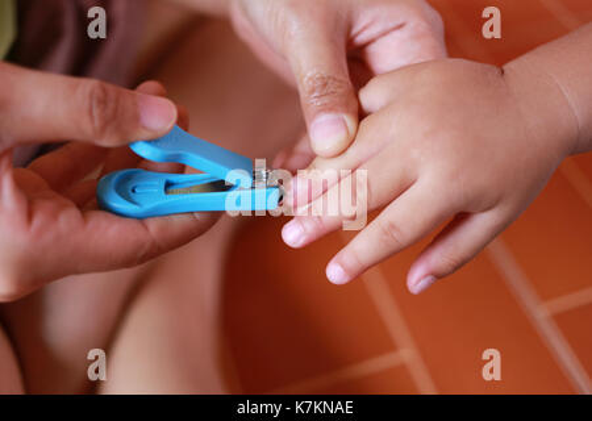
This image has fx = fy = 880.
The range from the camera to the blue nail clipper is 0.300 meters.
End to end, the blue nail clipper spans about 0.059 meters.
A grasp on the blue plastic handle at pixel (162,203) requires a jaw opening of about 0.013 meters.
From one end to the other, the blue plastic handle at pixel (162,203) is roughly 0.061 meters.
